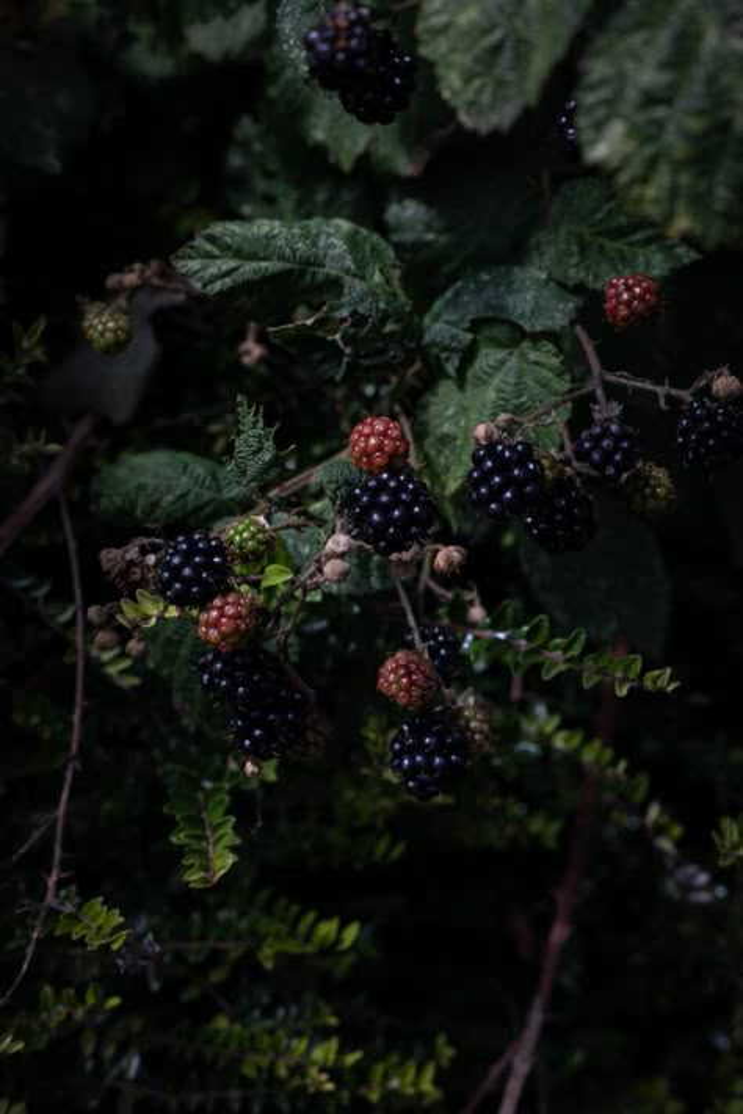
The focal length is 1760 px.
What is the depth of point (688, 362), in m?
0.466
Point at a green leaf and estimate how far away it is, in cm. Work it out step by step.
Location: (309, 284)
Opposite edges: (193, 243), (416, 321)
Apparent size = √((416 - 193)² + (321 - 243)²) = 236 px
Physical size ≈ 5.6 cm
Depth = focal length × physical size / apparent size = 1760 × 5.6 / 236 = 41.8 cm
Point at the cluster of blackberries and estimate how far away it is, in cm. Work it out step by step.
Location: (530, 495)
Opposite edges: (472, 455), (590, 538)
Apparent size = √((590 - 472)² + (538 - 455)²) = 144 px
Physical size ≈ 3.0 cm
Depth = focal length × physical size / apparent size = 1760 × 3.0 / 144 = 36.7 cm
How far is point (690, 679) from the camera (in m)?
0.541
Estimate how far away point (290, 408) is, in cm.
48.0
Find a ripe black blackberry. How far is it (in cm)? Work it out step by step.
Location: (380, 82)
Opposite edges: (362, 122), (397, 44)
Apparent size = √((397 - 362)² + (122 - 44)²) = 85 px
Physical size ≈ 1.8 cm
Depth = focal length × physical size / apparent size = 1760 × 1.8 / 85 = 37.3 cm
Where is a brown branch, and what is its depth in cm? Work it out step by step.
Location: (593, 367)
Opposite edges: (580, 325), (605, 411)
Apparent size = √((605 - 580)² + (411 - 325)²) = 90 px
Physical size ≈ 2.1 cm
Depth = focal length × physical size / apparent size = 1760 × 2.1 / 90 = 41.1 cm
